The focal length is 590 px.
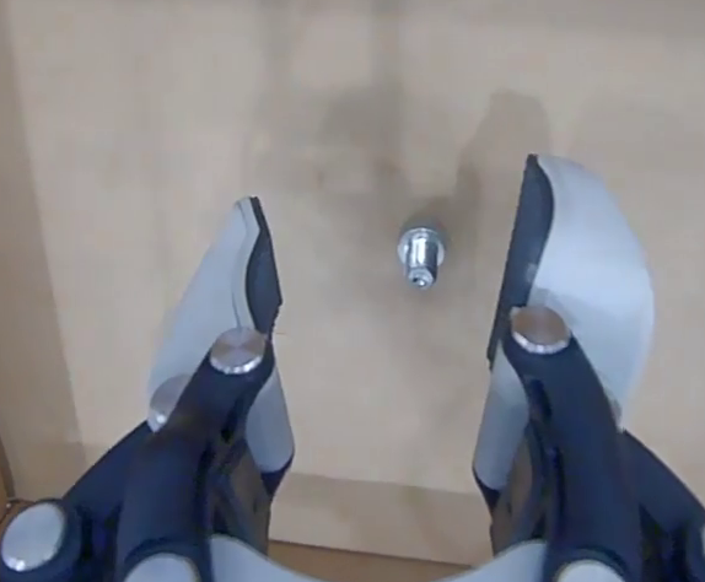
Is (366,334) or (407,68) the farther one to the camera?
(366,334)

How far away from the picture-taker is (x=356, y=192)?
0.145 meters

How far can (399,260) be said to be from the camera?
152 millimetres

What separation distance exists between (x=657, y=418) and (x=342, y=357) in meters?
0.088

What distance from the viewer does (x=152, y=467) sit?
78mm

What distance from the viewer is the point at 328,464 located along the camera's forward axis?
187 mm

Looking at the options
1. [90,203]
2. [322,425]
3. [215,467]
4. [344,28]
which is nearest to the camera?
[215,467]

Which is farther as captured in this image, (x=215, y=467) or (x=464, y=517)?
(x=464, y=517)

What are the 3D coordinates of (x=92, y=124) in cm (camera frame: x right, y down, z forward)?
(-6.4, -4.2, 14.5)

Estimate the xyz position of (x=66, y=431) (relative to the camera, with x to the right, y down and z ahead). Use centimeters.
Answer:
(-8.9, 4.5, 19.5)

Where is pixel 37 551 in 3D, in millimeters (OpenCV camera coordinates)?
(-37, 31, 75)

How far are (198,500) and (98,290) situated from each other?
0.362ft

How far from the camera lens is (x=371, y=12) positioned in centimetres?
12.4

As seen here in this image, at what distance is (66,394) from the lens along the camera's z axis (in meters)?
0.188

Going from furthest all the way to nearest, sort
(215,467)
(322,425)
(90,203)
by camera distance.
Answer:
(322,425)
(90,203)
(215,467)

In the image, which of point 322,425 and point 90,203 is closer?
point 90,203

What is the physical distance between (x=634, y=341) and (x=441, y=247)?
0.060 metres

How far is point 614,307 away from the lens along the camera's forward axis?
0.309 feet

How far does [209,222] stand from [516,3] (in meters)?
0.092

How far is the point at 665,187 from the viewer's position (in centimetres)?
13.4

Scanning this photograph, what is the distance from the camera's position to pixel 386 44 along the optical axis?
127mm

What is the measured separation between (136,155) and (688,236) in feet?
0.454

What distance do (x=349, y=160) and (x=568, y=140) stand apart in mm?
51
